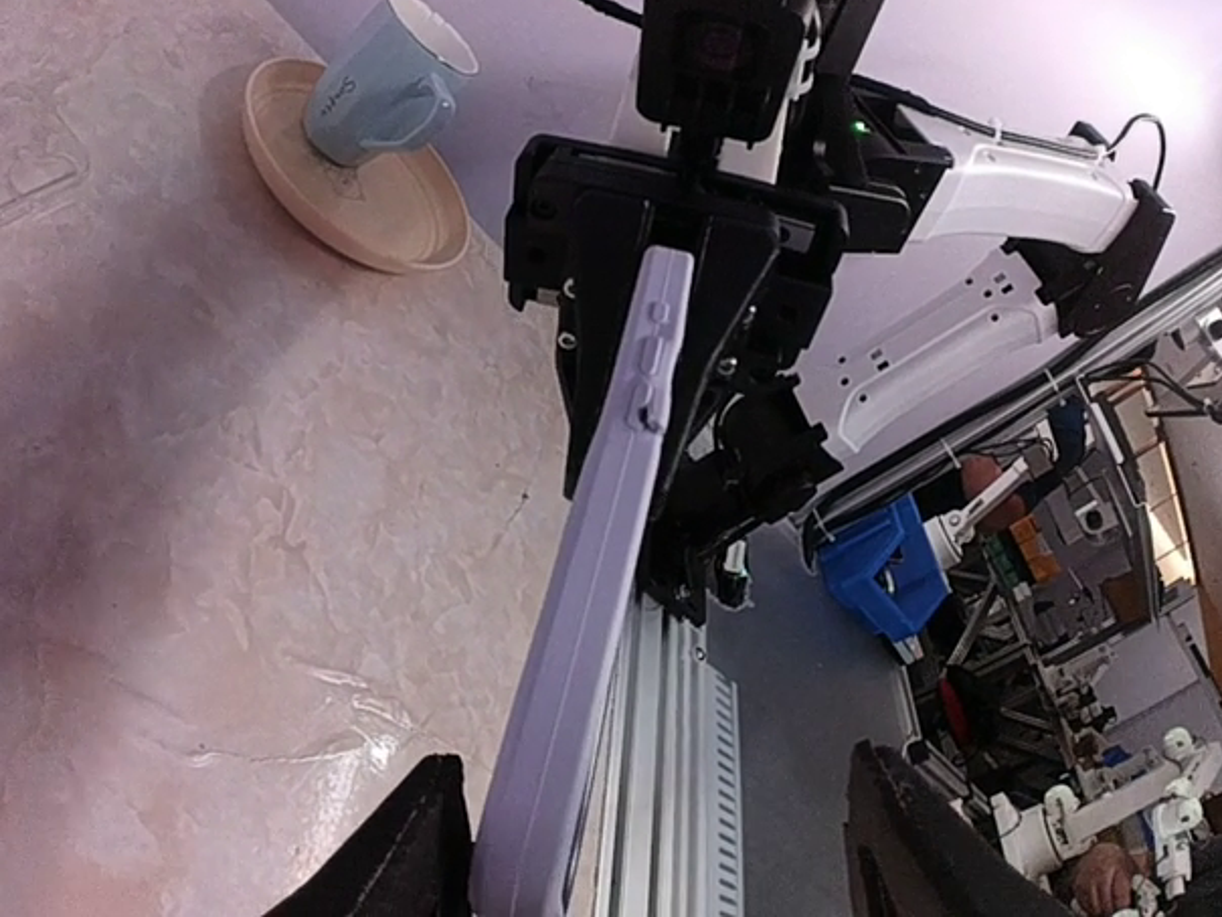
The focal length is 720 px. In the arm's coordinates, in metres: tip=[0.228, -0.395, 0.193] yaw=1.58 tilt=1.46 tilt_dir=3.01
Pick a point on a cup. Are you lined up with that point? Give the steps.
Cup: pixel (385, 96)
Where the gripper would land if lowered vertically: (210, 900)
Error right in the picture ≈ -0.132 m, ignoring height (the point only appears right of the landing spot because of the viewpoint)
Error up in the picture ≈ 0.400 m
Picture right, in the arm's axes = (cos(yaw), sin(yaw)) = (cos(1.58), sin(1.58)) = (-0.009, 1.000)
Picture up, in the arm's axes = (-sin(yaw), cos(yaw)) = (-1.000, -0.009)
Move = error right × picture right + error up × picture up = -0.132 × (-0.009, 1.000) + 0.400 × (-1.000, -0.009) = (-0.399, -0.136) m
Target = tip + move = (0.228, -0.395) + (-0.399, -0.136) = (-0.171, -0.531) m
Length of the move = √((-0.399)² + (-0.136)²) = 0.422 m
Lined up (within 0.02 m)? 0.422 ≥ 0.02, so no
